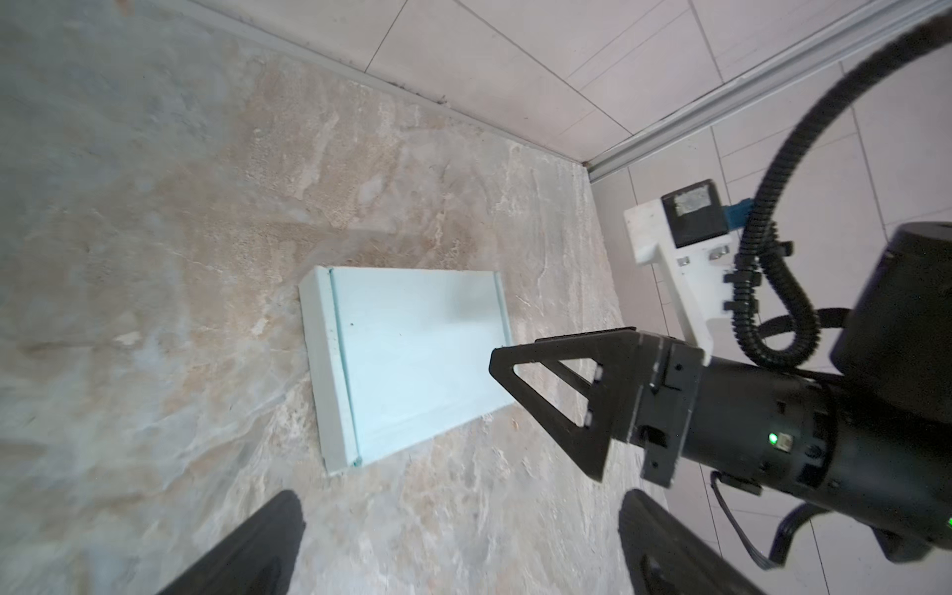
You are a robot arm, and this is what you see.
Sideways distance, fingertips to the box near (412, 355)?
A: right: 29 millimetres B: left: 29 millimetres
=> B
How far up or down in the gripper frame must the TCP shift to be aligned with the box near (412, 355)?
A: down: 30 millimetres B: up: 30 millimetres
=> A
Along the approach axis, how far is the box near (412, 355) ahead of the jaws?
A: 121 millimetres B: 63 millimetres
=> A
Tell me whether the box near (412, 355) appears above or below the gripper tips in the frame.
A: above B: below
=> A
